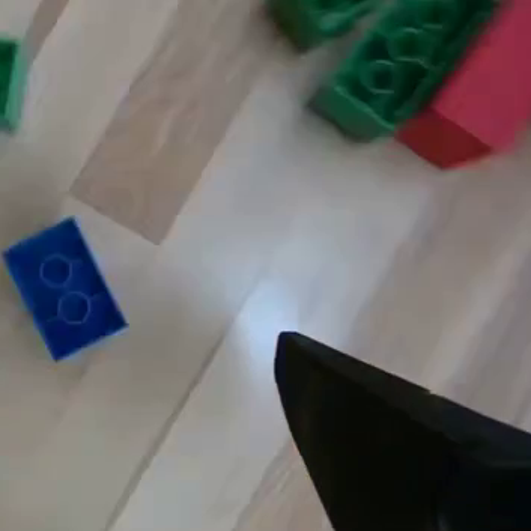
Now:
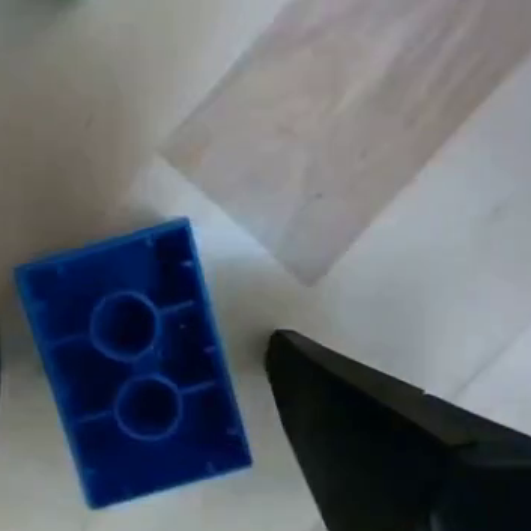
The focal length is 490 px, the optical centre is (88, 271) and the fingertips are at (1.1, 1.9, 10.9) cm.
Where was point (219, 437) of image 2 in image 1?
[112, 319]
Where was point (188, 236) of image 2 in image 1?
[74, 223]
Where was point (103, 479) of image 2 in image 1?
[58, 346]
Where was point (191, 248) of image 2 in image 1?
[78, 229]
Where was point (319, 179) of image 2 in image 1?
[151, 192]
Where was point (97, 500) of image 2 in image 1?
[57, 356]
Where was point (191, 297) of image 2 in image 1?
[84, 253]
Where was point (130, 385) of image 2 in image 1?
[64, 298]
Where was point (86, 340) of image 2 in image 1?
[39, 280]
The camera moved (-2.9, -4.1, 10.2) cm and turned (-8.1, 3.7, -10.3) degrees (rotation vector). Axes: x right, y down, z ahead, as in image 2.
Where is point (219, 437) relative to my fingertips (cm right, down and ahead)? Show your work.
Match in image 1: (112, 319)
Lens distortion: small
With the camera's turn undone = (112, 319) rotated by (8.1, -3.7, 10.3) degrees = (78, 251)
Parallax in y = 251 − 437 = -186 px
Pixels from centre = 251 − 271 = -20 px
Depth = (focal length × move down − pixels from centre × move ahead) / parallax = (490 × (-4.1) − (-20) × 10.2) / (-186) = (-2009 − (-204)) / (-186) = -1805 / (-186) = 9.7 cm
Right of the camera = (x − centre x) × depth / focal length = (219 − 88) × 9.7 / 490 = 2.6 cm
Down from the camera = (y − centre y) × depth / focal length = (437 − 271) × 9.7 / 490 = 3.3 cm
Offset = (right, down, depth) − fingertips = (2.6, 3.3, 9.7) − (1.1, 1.9, 10.9) = (1.5, 1.4, -1.2) cm
Between the fingers? yes
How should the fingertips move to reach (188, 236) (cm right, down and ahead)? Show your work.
Match in image 1: (74, 223)
Lens distortion: small
With the camera's turn undone = (74, 223) rotated by (8.1, -3.7, 10.3) degrees = (57, 147)
Parallax in x = 57 − 188 = -131 px
Pixels from centre = 57 − 88 = -31 px
Depth = (focal length × move right − pixels from centre × move ahead) / parallax = (490 × (-2.9) − (-31) × 10.2) / (-131) = (-1421 − (-316.2)) / (-131) = -1104.8 / (-131) = 8.4 cm
Right of the camera = (x − centre x) × depth / focal length = (188 − 88) × 8.4 / 490 = 1.7 cm
Down from the camera = (y − centre y) × depth / focal length = (236 − 271) × 8.4 / 490 = -0.6 cm
Offset = (right, down, depth) − fingertips = (1.7, -0.6, 8.4) − (1.1, 1.9, 10.9) = (0.6, -2.5, -2.5) cm
Between the fingers? no
